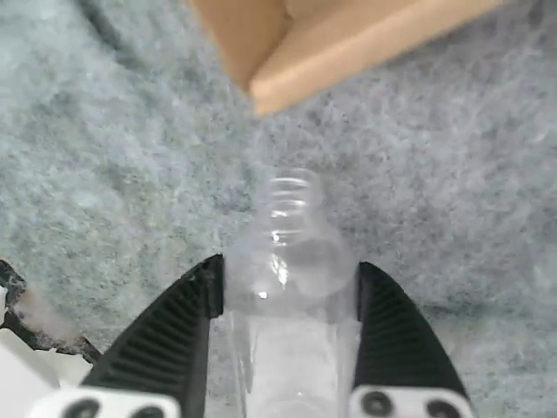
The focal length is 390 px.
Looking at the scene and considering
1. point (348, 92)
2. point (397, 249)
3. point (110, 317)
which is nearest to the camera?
point (348, 92)

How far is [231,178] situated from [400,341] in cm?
7.4

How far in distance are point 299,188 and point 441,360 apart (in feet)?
0.213

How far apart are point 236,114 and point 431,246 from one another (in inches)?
3.07

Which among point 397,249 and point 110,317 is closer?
point 397,249

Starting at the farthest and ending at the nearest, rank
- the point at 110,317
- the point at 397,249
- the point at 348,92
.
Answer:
1. the point at 110,317
2. the point at 397,249
3. the point at 348,92

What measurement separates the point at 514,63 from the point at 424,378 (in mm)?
84

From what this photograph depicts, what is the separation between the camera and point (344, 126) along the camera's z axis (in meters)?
0.120

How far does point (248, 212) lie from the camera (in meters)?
0.135

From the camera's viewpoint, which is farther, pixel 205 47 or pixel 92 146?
pixel 92 146

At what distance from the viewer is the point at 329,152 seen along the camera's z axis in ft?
0.409

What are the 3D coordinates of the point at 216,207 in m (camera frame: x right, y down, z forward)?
(-0.025, -0.001, 0.140)

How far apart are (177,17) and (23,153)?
0.261 ft

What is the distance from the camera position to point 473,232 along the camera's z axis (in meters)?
0.128

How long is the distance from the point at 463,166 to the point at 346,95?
0.042m

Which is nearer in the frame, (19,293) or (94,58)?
(94,58)

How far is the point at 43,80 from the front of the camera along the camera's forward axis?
0.129 meters

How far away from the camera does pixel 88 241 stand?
0.157 m

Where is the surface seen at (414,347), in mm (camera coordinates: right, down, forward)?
(30, 33, 93)

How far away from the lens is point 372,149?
12.2 cm

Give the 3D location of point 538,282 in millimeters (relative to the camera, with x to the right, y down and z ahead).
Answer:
(85, 24, 132)

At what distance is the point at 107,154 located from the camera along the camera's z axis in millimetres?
138

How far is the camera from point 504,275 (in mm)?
133
